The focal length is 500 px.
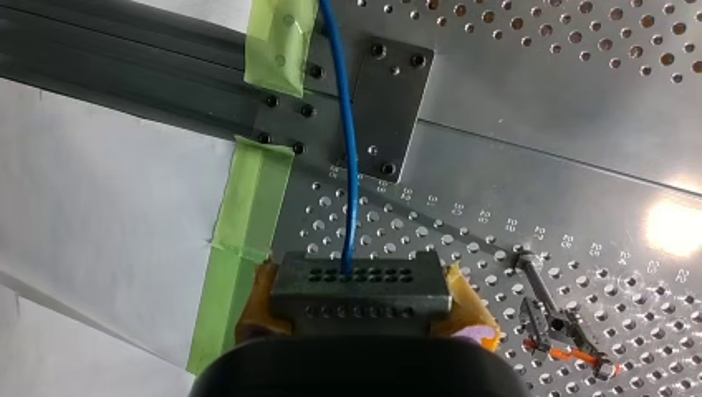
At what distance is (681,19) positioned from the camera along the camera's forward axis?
0.325 m

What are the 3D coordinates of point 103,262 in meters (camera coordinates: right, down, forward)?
(-0.226, 0.045, 0.453)

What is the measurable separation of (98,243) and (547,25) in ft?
1.341

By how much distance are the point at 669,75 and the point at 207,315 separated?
394 millimetres

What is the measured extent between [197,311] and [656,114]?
1.261ft

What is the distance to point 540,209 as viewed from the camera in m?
0.362

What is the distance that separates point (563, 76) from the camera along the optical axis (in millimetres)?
345

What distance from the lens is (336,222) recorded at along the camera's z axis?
0.395 metres

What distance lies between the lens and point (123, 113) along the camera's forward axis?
42.2cm

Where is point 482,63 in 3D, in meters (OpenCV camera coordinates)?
(0.092, -0.106, 0.355)

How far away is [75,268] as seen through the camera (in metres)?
0.463

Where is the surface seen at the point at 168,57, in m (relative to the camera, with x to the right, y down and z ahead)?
(-0.153, -0.128, 0.413)

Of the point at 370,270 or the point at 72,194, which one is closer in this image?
the point at 370,270

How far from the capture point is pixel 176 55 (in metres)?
0.411

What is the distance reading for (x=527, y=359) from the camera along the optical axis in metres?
0.380

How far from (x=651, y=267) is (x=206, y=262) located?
34.3cm

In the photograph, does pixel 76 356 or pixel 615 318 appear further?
pixel 76 356

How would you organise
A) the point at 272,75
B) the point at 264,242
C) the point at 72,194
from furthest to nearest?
the point at 72,194, the point at 264,242, the point at 272,75

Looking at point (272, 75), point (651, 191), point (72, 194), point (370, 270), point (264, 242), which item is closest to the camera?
point (370, 270)

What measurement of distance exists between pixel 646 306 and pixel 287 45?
324 mm

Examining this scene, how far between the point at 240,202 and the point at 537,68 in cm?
24.7

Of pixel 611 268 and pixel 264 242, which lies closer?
pixel 611 268

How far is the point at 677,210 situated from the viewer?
1.125 feet
